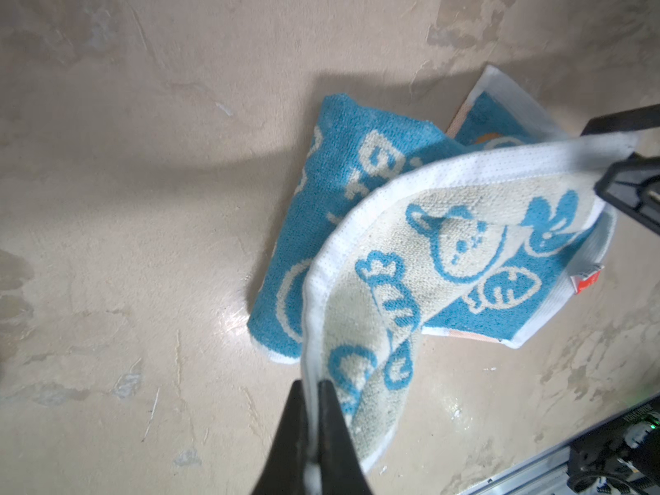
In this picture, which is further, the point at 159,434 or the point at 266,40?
the point at 159,434

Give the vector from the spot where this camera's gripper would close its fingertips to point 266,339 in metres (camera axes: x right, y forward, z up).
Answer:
(-0.027, 0.048, 0.004)

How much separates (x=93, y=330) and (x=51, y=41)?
0.132 m

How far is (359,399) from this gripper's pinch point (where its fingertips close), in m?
0.045

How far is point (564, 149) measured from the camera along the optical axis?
139 mm

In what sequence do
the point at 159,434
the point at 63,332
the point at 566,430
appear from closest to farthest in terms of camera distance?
the point at 63,332
the point at 159,434
the point at 566,430

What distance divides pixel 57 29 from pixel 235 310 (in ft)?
0.488

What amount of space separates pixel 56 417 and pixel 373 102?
0.251 m

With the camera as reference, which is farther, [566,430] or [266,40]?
[566,430]

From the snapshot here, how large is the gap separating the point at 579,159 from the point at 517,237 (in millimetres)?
45

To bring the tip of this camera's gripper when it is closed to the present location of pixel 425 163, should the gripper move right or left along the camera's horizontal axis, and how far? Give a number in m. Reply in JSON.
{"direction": "right", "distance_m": 0.053}

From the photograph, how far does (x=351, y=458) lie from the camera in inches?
2.53

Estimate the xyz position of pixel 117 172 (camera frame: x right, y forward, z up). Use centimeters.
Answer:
(-10.5, 13.0, 3.5)

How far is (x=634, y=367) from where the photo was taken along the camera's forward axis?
33.6 cm

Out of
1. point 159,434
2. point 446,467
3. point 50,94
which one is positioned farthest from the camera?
point 446,467

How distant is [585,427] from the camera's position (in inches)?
13.54

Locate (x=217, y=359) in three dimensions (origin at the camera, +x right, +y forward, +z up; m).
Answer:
(-0.073, 0.176, -0.067)

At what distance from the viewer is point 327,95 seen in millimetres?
140

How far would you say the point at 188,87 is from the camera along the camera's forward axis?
0.128 metres

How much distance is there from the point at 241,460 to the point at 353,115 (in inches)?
9.16

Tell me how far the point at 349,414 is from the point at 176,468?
5.97 inches

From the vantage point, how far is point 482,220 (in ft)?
0.476

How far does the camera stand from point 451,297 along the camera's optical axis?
0.167m

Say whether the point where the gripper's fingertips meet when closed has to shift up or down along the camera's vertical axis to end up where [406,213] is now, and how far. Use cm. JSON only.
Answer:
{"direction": "up", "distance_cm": 6.4}

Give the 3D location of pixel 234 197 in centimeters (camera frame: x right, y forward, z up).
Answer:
(-5.3, 15.0, 2.6)

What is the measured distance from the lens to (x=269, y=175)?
152mm

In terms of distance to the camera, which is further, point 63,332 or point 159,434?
point 159,434
